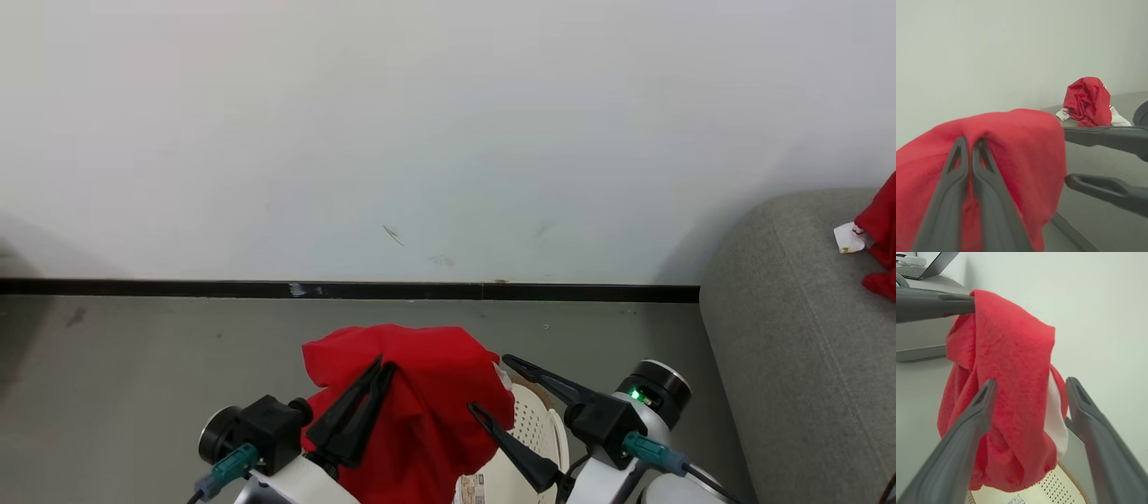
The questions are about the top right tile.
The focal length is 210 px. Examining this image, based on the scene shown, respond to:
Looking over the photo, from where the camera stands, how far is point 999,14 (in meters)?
0.583

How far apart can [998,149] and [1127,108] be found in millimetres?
959

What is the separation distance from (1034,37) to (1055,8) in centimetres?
11.9

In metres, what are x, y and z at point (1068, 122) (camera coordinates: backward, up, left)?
(-0.682, 0.011, -0.137)

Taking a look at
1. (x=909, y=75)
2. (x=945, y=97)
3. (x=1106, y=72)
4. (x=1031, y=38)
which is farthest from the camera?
(x=1106, y=72)

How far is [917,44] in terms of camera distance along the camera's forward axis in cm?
47.1

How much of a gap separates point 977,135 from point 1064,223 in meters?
0.669

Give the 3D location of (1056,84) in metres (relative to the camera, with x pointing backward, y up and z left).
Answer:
(-0.890, 0.168, -0.136)

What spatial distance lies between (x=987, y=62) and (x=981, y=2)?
0.168 m

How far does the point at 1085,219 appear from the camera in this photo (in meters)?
0.602

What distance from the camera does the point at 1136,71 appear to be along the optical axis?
128.1 centimetres

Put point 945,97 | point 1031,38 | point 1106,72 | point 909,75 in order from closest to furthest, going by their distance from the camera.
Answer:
1. point 909,75
2. point 945,97
3. point 1031,38
4. point 1106,72

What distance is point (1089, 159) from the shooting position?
58.5 centimetres

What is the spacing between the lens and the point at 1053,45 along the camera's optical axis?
78.0 centimetres

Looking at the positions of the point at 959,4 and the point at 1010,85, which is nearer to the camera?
the point at 959,4

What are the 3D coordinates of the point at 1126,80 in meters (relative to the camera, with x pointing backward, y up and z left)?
(-1.255, 0.248, -0.553)

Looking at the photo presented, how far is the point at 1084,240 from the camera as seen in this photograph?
0.634m

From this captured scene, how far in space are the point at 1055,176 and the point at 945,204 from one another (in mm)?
87

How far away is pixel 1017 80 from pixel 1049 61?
6.02 inches

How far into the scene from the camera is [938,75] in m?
0.545

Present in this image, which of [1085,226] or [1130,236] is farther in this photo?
[1085,226]

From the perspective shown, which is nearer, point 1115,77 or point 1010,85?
point 1010,85

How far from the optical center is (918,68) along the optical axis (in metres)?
0.500
